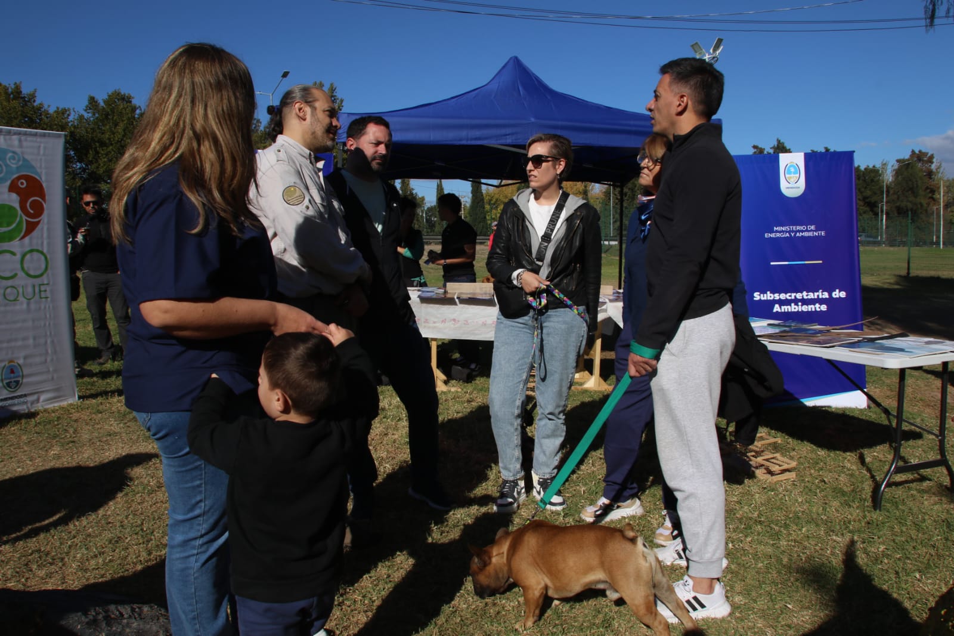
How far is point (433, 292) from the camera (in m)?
6.617
